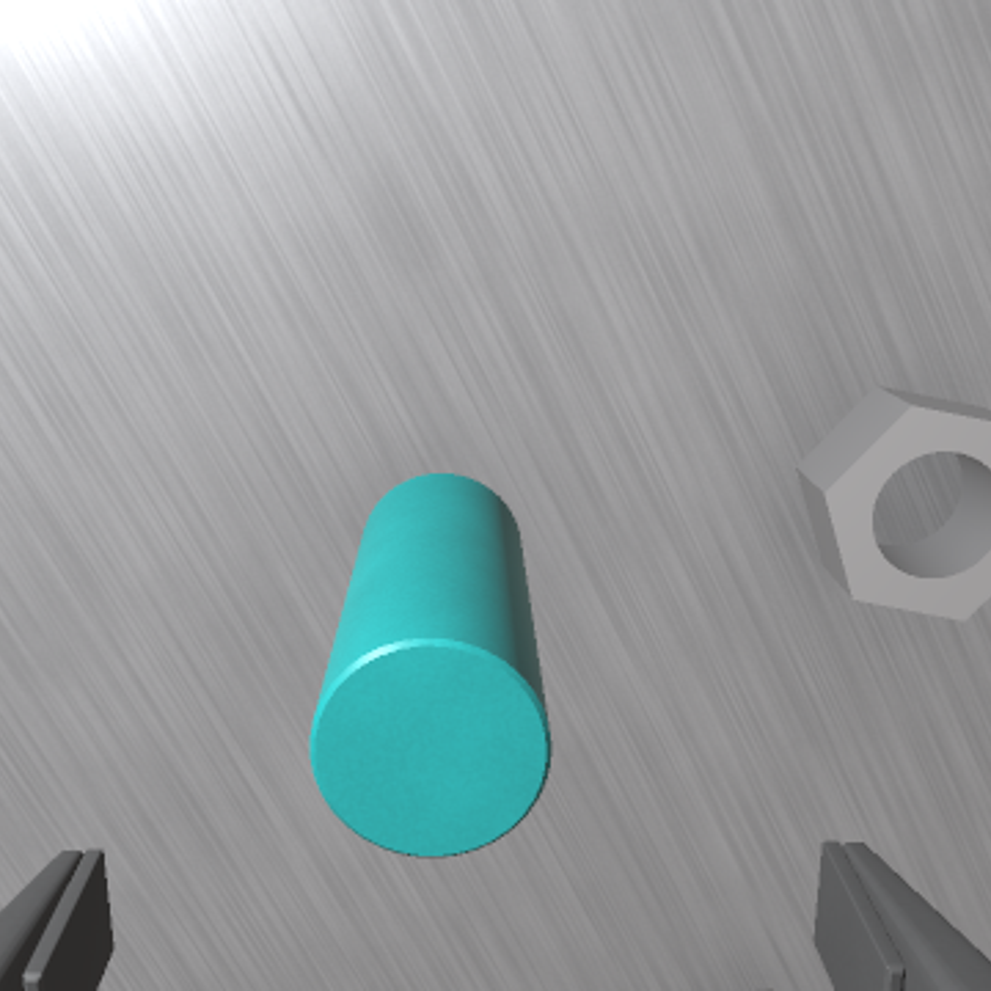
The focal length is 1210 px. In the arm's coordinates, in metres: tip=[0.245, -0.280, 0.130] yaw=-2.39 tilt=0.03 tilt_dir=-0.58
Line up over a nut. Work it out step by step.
Nut: at (975, 527)
Where the gripper would land: (463, 753)
Gap right in the picture ≈ 0.100 m
Gap up in the picture ≈ 0.006 m
Picture right, in the arm's axes = (cos(yaw), sin(yaw)) = (cos(-2.39), sin(-2.39)) = (-0.731, -0.683)
Picture up, in the arm's axes = (-sin(yaw), cos(yaw)) = (0.683, -0.731)
Move = gap right * picture right + gap up * picture up = 0.100 * (-0.731, -0.683) + 0.006 * (0.683, -0.731) = (-0.069, -0.073) m
New position = tip + move = (0.245, -0.280) + (-0.069, -0.073) = (0.176, -0.353) m
Distance to move = sqrt((-0.069)^2 + (-0.073)^2) = 0.100 m
Lined up to begin with (within 0.02 m)? 0.100 >= 0.02, so no
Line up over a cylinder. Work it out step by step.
Cylinder: at (433, 678)
Where the gripper would land: (463, 753)
Gap right in the picture ≈ -0.004 m
Gap up in the picture ≈ 0.010 m
Picture right, in the arm's axes = (cos(yaw), sin(yaw)) = (cos(-2.39), sin(-2.39)) = (-0.731, -0.683)
Picture up, in the arm's axes = (-sin(yaw), cos(yaw)) = (0.683, -0.731)
Move = gap right * picture right + gap up * picture up = -0.004 * (-0.731, -0.683) + 0.010 * (0.683, -0.731) = (0.010, -0.005) m
New position = tip + move = (0.245, -0.280) + (0.010, -0.005) = (0.255, -0.285) m
Distance to move = sqrt(0.010^2 + (-0.005)^2) = 0.011 m
Lined up to begin with (within 0.02 m)? 0.011 < 0.02, so yes
